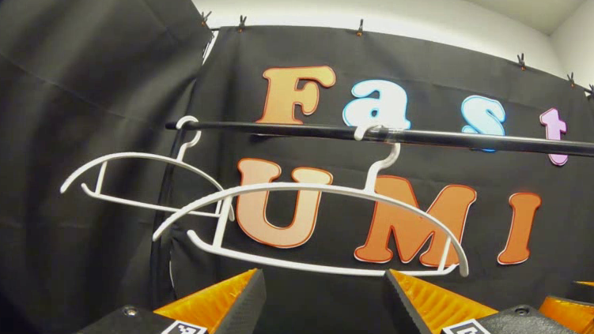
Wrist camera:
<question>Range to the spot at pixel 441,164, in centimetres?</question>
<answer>68.4</answer>
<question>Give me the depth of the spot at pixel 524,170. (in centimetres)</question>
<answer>59.3</answer>
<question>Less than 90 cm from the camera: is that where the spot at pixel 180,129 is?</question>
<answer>yes</answer>
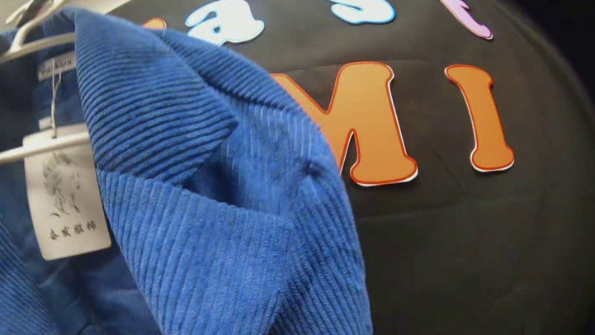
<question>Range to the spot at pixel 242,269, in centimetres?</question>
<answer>8.7</answer>
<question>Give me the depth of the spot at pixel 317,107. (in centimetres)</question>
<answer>60.1</answer>
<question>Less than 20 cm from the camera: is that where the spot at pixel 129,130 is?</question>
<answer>yes</answer>
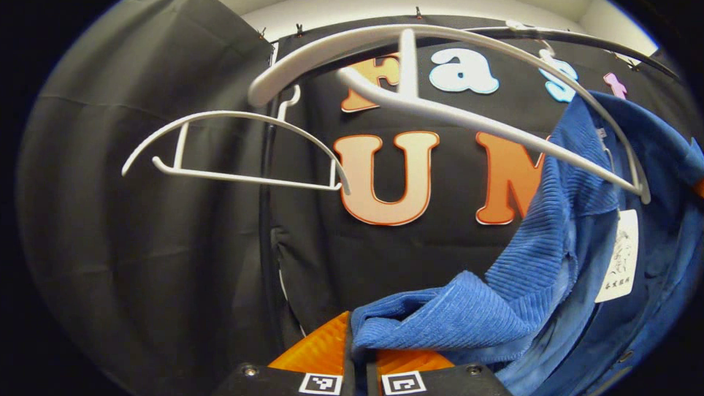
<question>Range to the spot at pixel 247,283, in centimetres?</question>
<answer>68.8</answer>
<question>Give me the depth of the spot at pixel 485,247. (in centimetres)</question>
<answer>58.6</answer>
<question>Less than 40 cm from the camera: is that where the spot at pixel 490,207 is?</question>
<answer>no</answer>
